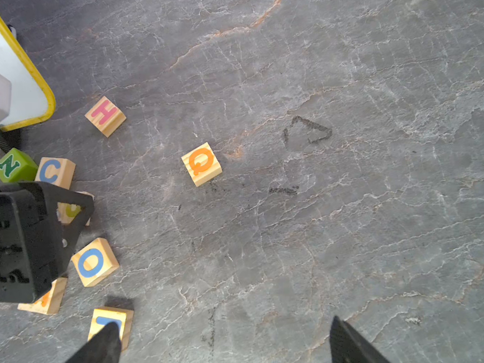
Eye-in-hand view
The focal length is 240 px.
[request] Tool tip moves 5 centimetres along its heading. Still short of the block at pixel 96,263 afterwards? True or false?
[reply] true
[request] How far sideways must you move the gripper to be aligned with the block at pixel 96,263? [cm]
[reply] Looks like 11.7 centimetres left.
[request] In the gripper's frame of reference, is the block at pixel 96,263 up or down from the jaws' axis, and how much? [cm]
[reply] Shift 5.9 centimetres down.
